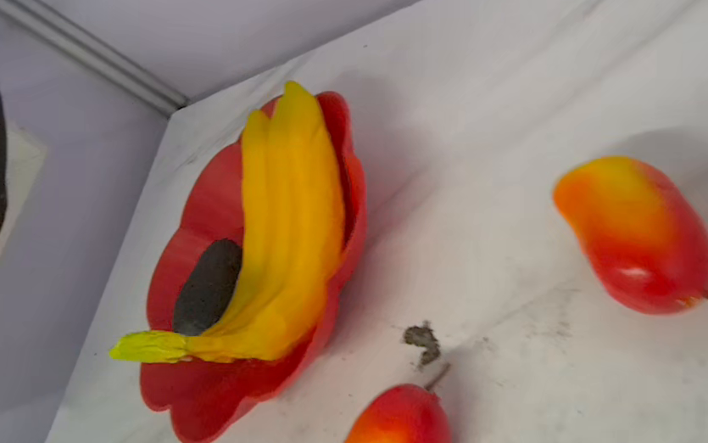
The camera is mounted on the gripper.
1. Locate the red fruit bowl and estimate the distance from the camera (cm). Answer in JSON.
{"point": [214, 421], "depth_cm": 38.3}
